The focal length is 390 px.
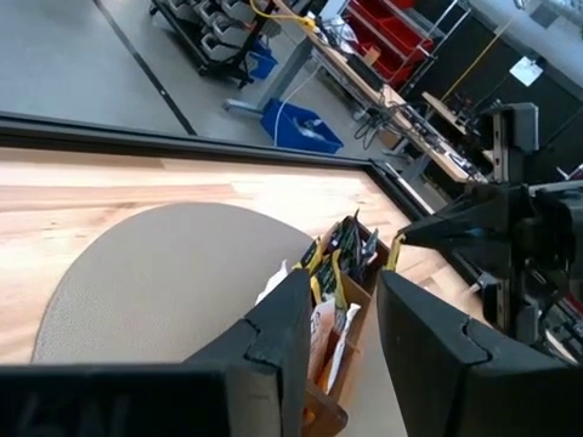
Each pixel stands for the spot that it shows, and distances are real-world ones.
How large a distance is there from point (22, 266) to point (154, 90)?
238.0 centimetres

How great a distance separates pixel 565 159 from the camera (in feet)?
12.419

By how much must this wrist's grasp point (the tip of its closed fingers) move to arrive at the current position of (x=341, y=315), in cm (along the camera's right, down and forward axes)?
(2.3, 5.3, 18.6)

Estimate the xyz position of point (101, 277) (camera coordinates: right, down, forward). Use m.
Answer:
(-0.131, 0.041, 0.276)

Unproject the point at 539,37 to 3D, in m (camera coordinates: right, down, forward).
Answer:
(2.702, -1.975, 4.133)

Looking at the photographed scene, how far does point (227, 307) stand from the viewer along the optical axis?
1.065 feet

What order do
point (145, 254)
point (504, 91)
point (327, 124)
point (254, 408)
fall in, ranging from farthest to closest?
point (504, 91)
point (327, 124)
point (145, 254)
point (254, 408)

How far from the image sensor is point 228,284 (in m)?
0.344

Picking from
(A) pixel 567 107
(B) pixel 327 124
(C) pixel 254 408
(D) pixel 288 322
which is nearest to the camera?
(C) pixel 254 408

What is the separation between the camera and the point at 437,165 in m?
1.984

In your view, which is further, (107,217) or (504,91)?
(504,91)

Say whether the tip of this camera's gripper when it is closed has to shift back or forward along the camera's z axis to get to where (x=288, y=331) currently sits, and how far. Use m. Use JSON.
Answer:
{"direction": "back", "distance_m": 0.038}

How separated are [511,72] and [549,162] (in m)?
1.090

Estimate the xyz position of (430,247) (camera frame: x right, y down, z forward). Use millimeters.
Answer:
(107, 22, 298)

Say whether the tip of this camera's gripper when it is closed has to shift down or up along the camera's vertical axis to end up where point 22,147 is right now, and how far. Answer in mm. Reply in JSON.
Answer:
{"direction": "up", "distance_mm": 76}

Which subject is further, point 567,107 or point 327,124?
point 567,107

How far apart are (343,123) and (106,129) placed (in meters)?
3.530

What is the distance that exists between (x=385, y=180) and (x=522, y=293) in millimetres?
523

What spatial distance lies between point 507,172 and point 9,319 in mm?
337

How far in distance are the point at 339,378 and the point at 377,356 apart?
0.132m

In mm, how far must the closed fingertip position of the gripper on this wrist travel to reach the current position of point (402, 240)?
203

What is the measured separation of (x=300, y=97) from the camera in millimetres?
3501

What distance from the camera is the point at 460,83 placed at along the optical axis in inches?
174.56

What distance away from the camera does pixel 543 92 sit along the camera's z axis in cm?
399.0

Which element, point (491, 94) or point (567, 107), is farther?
point (491, 94)

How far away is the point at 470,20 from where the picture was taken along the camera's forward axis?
172.17 inches

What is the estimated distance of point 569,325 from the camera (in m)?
3.448
